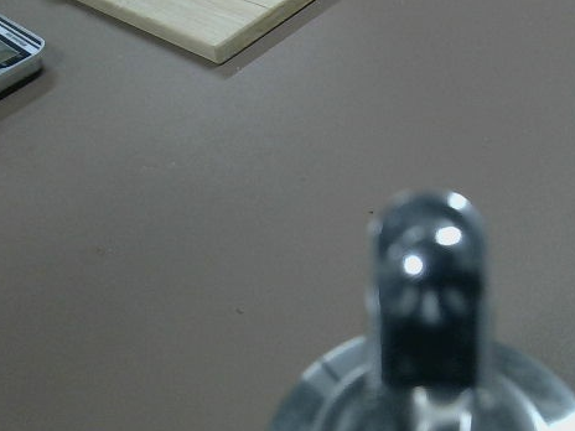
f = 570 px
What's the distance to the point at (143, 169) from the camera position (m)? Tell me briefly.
Close to 0.403 m.
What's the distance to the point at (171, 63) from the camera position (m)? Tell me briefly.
Close to 0.490 m.
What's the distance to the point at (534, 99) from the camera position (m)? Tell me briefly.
Close to 0.368 m.
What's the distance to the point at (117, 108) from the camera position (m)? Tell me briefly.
Close to 0.459 m.
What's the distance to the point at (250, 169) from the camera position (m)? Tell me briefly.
Close to 0.380 m.
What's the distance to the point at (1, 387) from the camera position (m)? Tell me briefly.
Close to 0.305 m.
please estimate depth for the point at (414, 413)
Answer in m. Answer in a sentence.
The point at (414, 413) sits about 0.156 m away.
